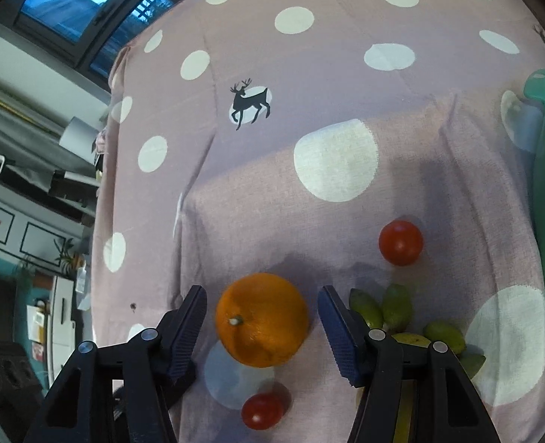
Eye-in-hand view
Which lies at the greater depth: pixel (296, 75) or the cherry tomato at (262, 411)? Pixel (296, 75)
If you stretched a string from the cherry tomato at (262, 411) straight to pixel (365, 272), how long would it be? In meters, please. 0.117 meters
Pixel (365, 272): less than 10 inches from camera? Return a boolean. True
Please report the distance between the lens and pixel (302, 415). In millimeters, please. 118 millimeters
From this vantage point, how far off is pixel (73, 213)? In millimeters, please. 1658 millimeters
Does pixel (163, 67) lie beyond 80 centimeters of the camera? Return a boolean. False
